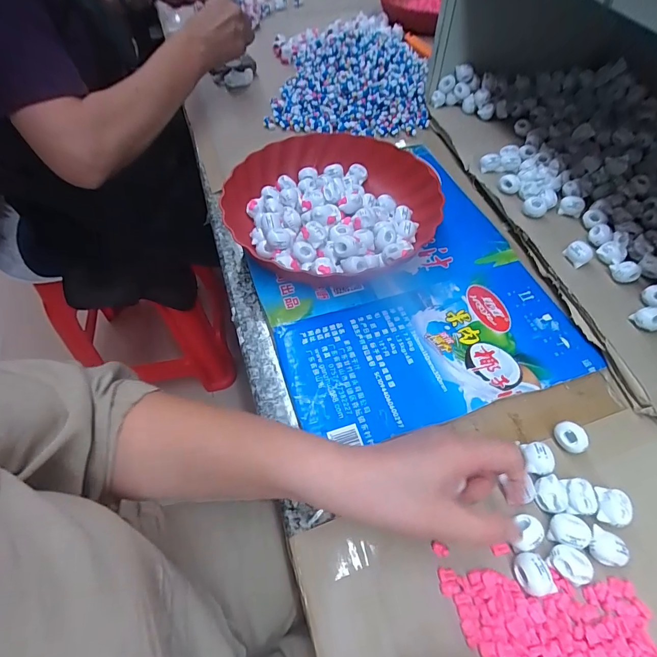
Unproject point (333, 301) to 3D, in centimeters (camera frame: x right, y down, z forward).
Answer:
(0.6, -2.9, 42.6)

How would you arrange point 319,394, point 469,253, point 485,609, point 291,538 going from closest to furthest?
1. point 485,609
2. point 291,538
3. point 319,394
4. point 469,253

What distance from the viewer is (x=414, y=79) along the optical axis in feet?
2.14

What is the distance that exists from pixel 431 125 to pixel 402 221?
26.1 centimetres

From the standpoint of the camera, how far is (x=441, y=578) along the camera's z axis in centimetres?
27.8

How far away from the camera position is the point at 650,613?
26.7 centimetres

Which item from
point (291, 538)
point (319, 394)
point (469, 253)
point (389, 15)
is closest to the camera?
point (291, 538)

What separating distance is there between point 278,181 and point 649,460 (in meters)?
0.48

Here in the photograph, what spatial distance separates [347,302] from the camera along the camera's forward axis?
0.42m

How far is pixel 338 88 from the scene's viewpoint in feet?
2.10

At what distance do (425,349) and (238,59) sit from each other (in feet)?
2.13

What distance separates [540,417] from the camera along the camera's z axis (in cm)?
34.9

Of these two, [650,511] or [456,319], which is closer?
[650,511]

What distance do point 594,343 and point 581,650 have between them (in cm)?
25.0

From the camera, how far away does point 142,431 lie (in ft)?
0.91

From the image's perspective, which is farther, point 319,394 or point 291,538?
point 319,394

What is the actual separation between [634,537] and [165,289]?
929mm

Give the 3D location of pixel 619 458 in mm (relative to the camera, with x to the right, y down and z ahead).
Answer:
(243, 108, 333)

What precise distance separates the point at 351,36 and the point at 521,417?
26.64 inches

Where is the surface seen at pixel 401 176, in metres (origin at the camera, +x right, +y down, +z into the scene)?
(0.091, -0.190, 0.500)

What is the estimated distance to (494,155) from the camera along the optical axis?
52.3 cm

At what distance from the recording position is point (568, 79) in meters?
0.63

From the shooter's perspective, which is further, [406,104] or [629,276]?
[406,104]
